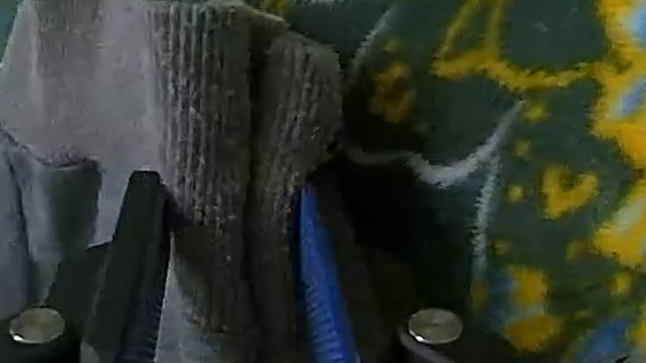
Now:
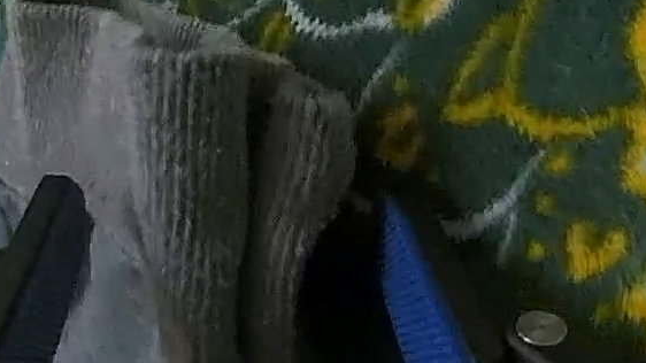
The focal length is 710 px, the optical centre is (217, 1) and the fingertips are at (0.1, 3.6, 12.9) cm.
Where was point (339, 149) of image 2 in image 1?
[327, 97]
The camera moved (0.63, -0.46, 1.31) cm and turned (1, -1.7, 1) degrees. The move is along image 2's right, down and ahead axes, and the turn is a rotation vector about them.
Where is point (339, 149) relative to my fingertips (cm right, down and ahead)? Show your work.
Match in image 1: (327, 97)
Lens distortion: small
With the camera's turn undone = (327, 97) rotated by (-1, 1.7, -1) degrees = (351, 108)
Disparity in y = 108 - 149 = -41 px
Pixels from centre = 108 - 1 = 107 px
Depth = (focal length · move down - pixels from centre · move ahead) / disparity = (710 · (-0.46) - 107 · 1.31) / (-41) = (-326.6 - 140.17) / (-41) = -466.77 / (-41) = 11.4 cm
Right of the camera = (x - centre x) · depth / focal length = (339 - 217) · 11.4 / 710 = 2.0 cm
Down from the camera = (y - centre y) · depth / focal length = (149 - 1) · 11.4 / 710 = 2.4 cm
Offset = (right, down, depth) - fingertips = (2.0, 2.4, 11.4) - (0.1, 3.6, 12.9) = (1.9, -1.2, -1.5) cm
Between the fingers? maybe
